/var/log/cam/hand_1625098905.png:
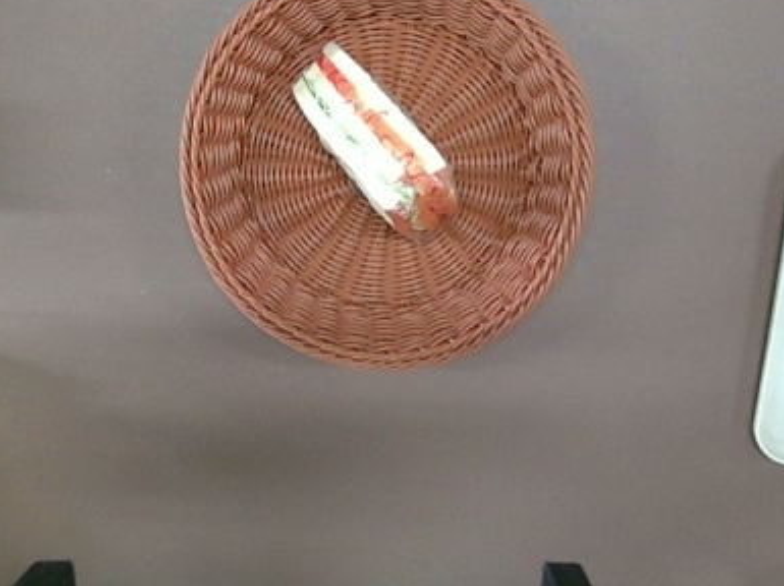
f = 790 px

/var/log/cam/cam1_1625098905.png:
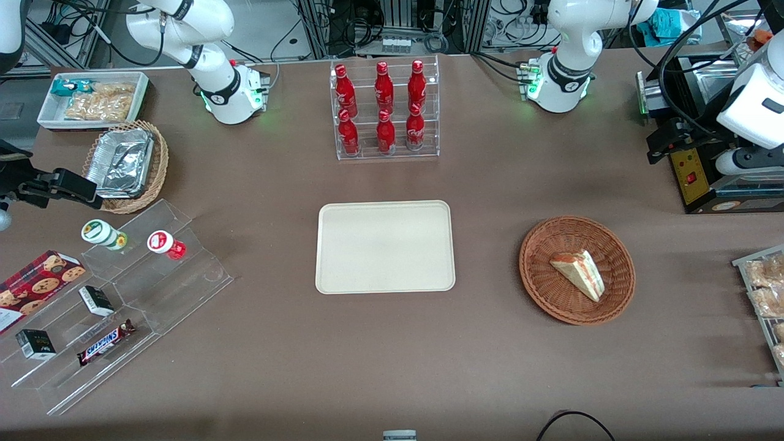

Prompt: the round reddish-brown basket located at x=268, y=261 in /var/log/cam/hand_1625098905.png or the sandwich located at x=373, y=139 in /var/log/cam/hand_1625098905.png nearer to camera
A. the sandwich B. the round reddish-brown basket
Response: A

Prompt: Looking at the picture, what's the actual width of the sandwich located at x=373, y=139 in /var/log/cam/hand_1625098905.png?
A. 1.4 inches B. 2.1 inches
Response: B

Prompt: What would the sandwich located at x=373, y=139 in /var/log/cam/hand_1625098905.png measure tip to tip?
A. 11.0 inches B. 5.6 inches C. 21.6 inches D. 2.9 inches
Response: B

